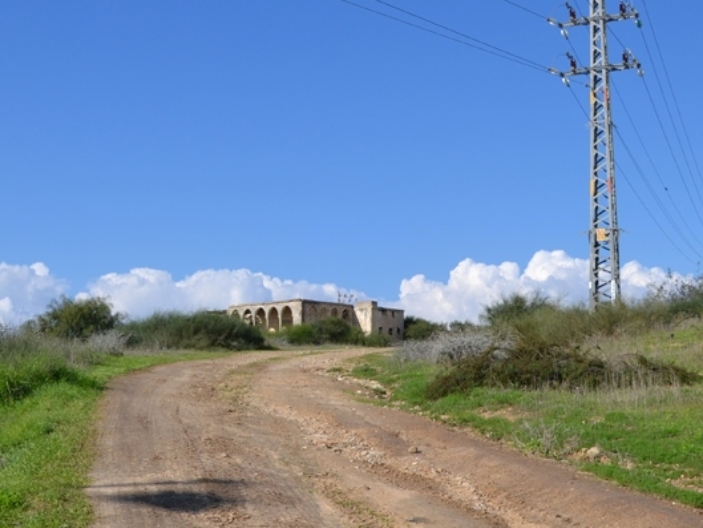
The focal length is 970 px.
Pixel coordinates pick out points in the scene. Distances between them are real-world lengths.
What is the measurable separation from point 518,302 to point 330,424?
23.0 m

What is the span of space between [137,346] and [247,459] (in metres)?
26.6

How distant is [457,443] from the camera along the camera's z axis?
13.0 m

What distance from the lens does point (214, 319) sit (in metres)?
43.1

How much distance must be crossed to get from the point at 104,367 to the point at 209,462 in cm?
1459

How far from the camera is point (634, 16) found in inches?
1202

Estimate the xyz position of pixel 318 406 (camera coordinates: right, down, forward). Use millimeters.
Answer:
(-586, 2495, 16833)

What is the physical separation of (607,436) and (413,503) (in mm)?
3840

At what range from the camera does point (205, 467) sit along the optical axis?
36.2ft

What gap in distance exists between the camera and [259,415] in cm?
1585

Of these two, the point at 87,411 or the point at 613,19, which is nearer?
the point at 87,411

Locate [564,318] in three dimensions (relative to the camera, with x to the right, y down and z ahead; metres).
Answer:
(6.18, 1.63, 29.00)

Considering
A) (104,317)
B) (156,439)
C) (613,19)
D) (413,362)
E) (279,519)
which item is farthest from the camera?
(104,317)

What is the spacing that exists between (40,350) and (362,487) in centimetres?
1463

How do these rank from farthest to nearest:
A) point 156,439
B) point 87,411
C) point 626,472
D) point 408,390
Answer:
1. point 408,390
2. point 87,411
3. point 156,439
4. point 626,472

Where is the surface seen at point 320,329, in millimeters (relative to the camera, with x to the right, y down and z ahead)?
(-1911, 4034, 59449)

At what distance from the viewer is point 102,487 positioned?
9.83 meters

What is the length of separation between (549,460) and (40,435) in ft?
22.9

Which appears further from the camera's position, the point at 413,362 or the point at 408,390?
the point at 413,362

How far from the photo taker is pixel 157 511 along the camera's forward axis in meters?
8.81

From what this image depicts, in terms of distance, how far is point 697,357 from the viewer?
65.5 ft

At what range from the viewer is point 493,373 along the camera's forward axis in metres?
18.0

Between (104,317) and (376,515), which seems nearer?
(376,515)
